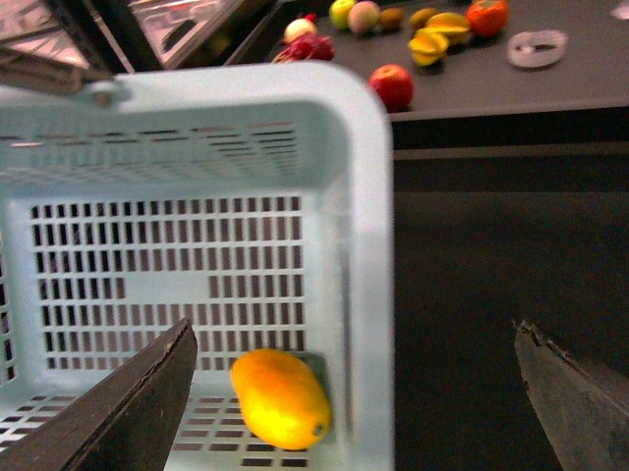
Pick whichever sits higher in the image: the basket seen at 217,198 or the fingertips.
the basket seen at 217,198
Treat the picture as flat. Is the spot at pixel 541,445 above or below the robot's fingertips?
below
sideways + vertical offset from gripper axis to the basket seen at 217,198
left: 0.103 m / down: 0.084 m
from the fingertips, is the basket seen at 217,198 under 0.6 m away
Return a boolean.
true
